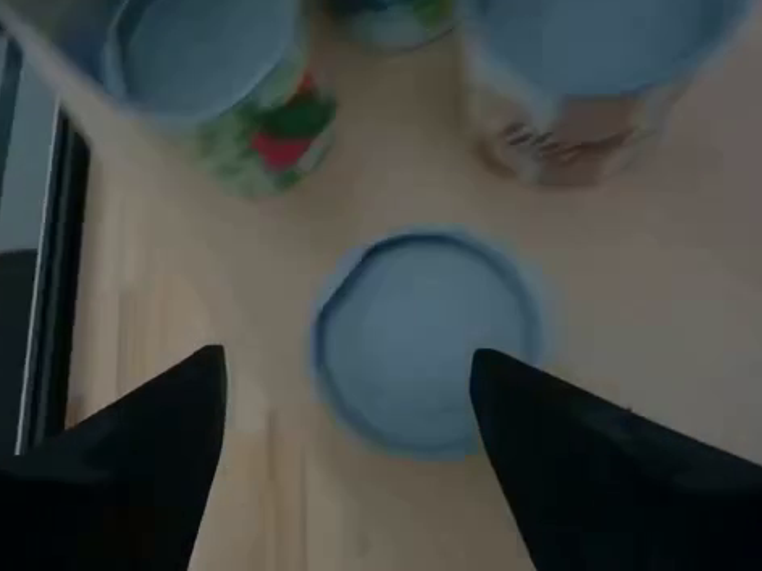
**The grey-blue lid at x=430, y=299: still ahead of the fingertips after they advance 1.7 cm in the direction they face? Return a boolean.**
True

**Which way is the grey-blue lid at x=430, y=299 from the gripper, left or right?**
Right

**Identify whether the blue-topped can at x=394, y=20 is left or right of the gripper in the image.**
Right

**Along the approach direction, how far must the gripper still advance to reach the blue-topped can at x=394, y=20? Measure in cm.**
Approx. 10.8 cm

